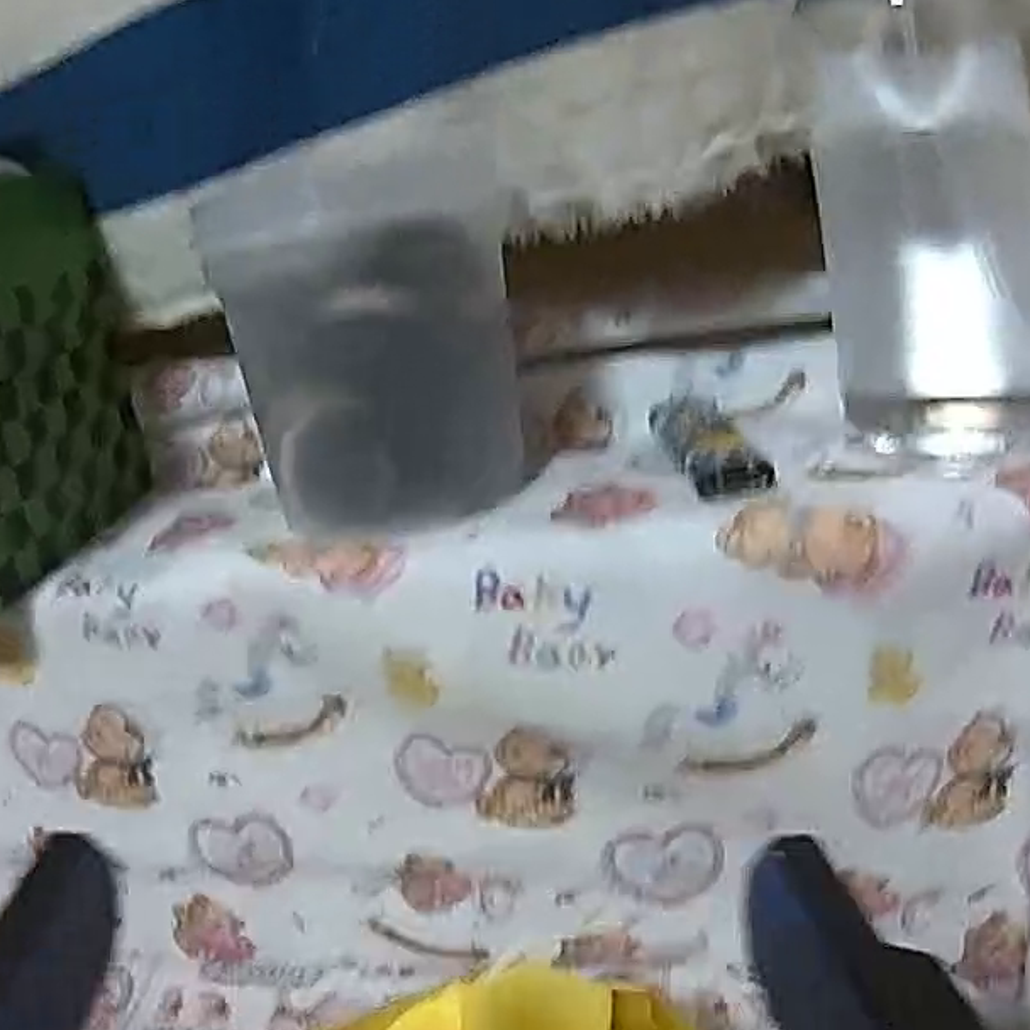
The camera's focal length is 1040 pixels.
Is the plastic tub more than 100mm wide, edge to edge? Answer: no
